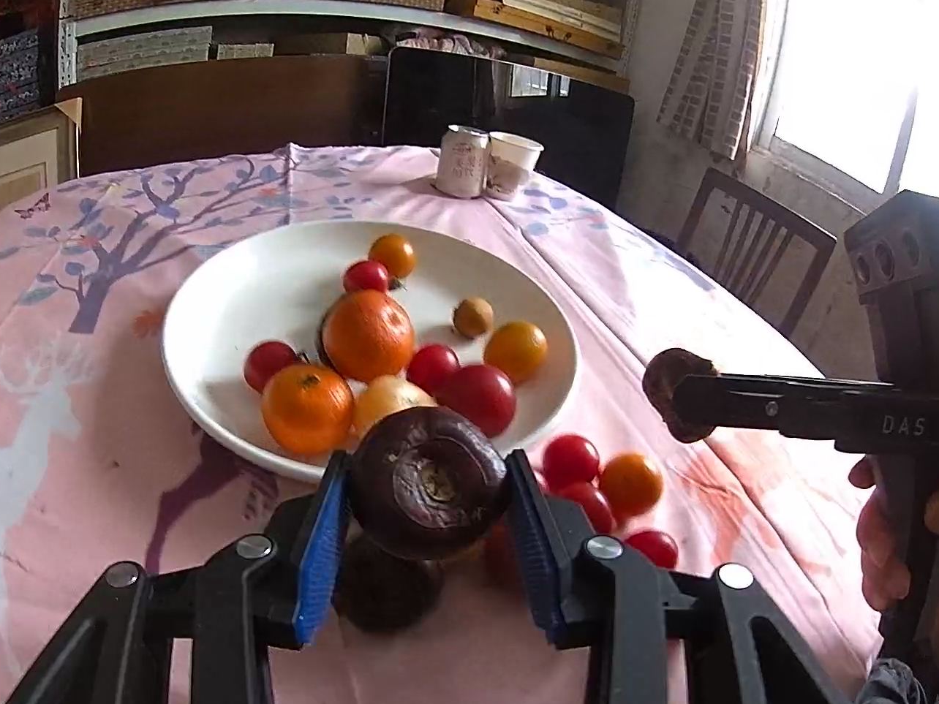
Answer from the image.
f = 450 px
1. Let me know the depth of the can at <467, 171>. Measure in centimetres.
55.1 centimetres
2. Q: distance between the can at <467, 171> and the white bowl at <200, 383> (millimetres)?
449 millimetres
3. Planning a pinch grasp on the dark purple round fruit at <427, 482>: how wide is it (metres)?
0.039 metres
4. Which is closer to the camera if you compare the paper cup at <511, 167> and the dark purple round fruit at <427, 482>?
the dark purple round fruit
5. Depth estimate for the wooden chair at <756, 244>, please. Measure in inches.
30.7 inches
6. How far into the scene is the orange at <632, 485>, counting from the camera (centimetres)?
19.8 centimetres
